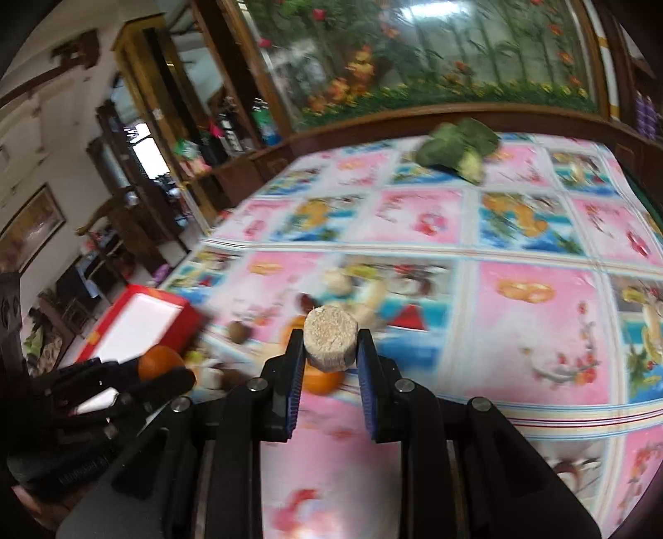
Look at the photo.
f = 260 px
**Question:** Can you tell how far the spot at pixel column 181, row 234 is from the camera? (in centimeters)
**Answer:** Approximately 335.2 cm.

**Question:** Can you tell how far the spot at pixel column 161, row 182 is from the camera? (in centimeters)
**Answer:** Approximately 322.0 cm.

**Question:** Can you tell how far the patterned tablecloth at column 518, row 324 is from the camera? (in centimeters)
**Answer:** Approximately 15.0 cm.

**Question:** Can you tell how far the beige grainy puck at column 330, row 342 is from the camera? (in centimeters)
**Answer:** Approximately 10.6 cm.

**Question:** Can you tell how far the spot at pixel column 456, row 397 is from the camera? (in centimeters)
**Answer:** Approximately 13.5 cm.

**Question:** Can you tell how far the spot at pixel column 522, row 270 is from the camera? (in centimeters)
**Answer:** Approximately 18.2 cm.

